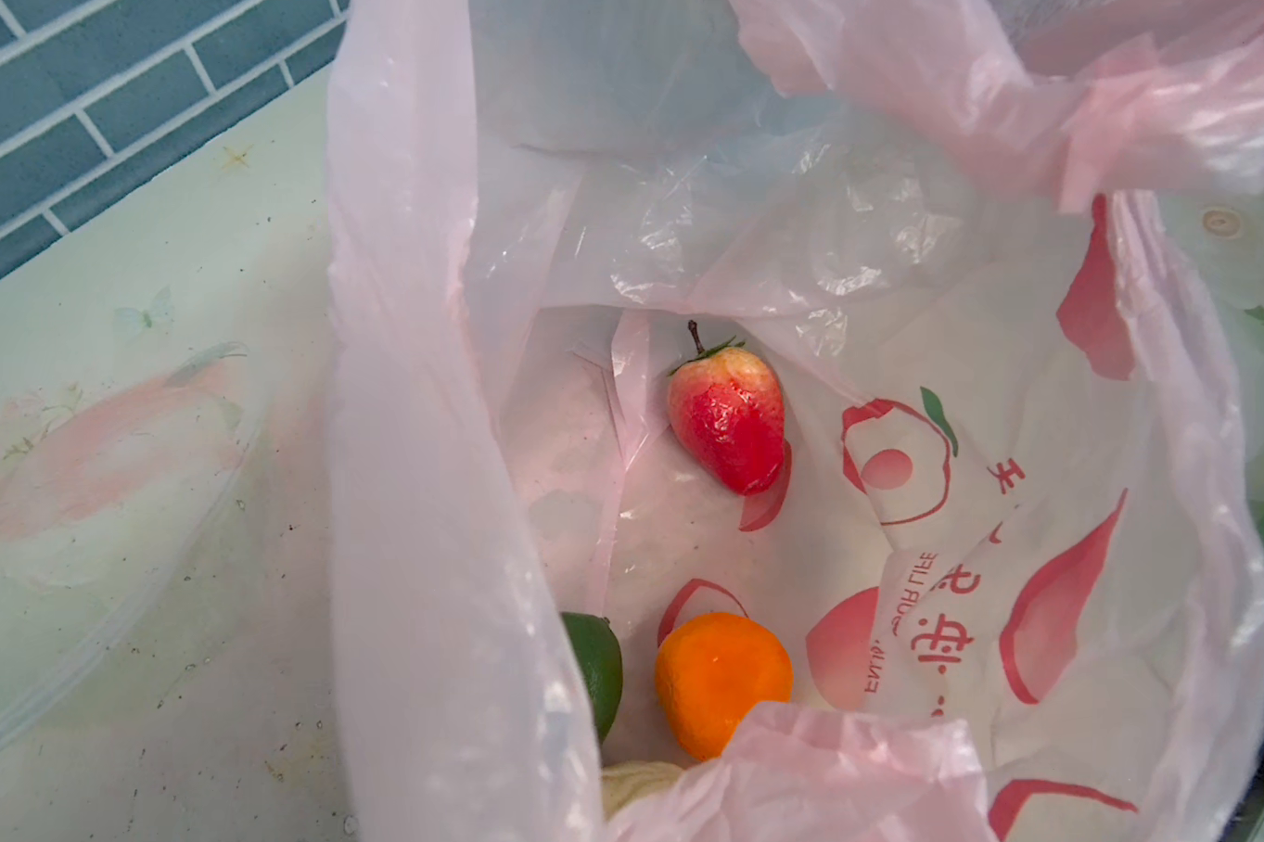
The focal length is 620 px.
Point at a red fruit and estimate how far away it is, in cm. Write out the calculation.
Pixel: (727, 402)
Endpoints: (683, 365), (783, 461)
Size in the image = sqrt((783 - 683)**2 + (461 - 365)**2) = 139 px
Physical size ~ 7.3 cm
Distance = focal length * physical size / size in the image = 620 * 7.3 / 139 = 32.6 cm
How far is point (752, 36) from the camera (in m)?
0.14
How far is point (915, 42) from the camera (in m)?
0.12
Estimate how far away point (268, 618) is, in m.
0.34
